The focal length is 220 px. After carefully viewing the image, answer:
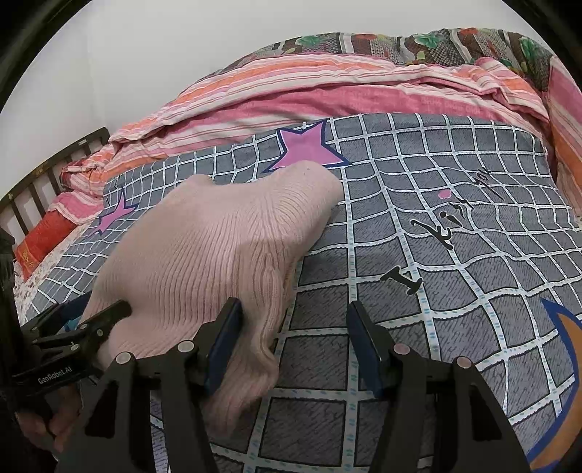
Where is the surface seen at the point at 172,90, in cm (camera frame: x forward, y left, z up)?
(55.9, 43.6, 55.9)

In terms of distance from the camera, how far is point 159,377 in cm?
5.9

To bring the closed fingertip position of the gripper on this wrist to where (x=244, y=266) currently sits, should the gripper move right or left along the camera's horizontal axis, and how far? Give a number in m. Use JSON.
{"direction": "left", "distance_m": 0.029}

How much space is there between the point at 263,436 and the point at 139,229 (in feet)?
0.676

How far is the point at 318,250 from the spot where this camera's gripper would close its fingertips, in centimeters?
6.8

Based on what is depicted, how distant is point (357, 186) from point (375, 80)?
0.200 m

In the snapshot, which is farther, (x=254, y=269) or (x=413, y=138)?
(x=413, y=138)

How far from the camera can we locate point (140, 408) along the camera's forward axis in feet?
0.153

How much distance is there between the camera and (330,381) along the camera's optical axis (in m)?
0.093

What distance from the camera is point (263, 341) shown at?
0.342 feet

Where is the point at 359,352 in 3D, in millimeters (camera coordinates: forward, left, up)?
(90, -29, -47)

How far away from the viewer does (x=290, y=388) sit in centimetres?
9.5

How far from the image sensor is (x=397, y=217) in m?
0.188

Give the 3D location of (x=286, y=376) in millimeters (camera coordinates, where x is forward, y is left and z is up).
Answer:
(100, 5, -64)

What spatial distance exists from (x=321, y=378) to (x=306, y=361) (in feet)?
0.044

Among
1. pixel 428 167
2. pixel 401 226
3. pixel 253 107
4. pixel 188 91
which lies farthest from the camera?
pixel 188 91

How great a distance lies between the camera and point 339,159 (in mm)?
288

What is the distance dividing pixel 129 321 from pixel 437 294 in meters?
0.211

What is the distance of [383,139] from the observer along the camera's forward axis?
0.878ft

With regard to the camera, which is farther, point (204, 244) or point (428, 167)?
point (428, 167)

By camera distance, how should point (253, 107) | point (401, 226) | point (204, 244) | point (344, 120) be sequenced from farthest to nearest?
point (253, 107) > point (344, 120) > point (401, 226) > point (204, 244)

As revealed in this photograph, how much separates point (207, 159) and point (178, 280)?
0.301 metres

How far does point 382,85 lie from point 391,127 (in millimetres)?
88

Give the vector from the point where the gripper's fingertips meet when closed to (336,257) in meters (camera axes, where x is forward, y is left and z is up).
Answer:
(0.042, -0.031, 0.030)

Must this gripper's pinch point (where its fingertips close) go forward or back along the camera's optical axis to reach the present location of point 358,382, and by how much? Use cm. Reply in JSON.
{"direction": "back", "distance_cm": 4.1}

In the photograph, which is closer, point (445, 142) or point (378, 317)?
point (378, 317)

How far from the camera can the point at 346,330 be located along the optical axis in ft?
0.381
